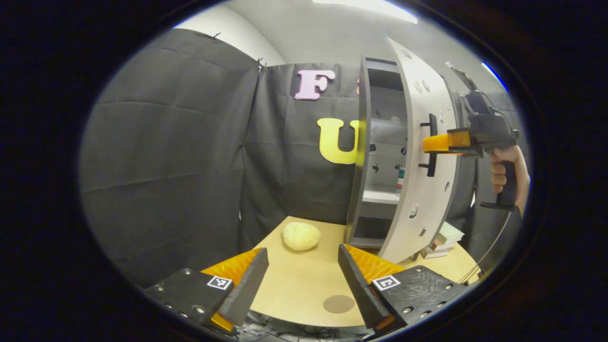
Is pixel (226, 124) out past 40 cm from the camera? yes
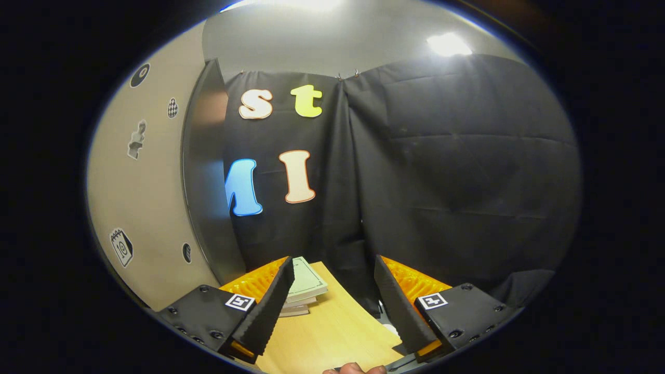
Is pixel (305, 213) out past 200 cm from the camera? no
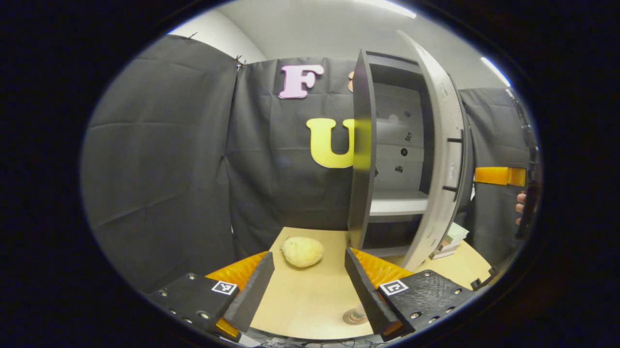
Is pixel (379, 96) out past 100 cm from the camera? no
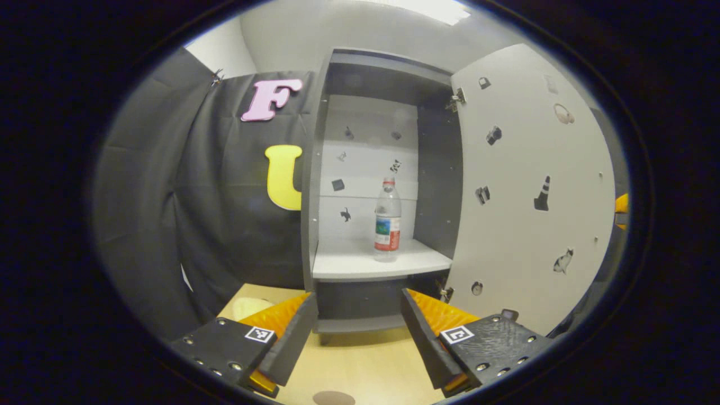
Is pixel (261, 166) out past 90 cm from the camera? no
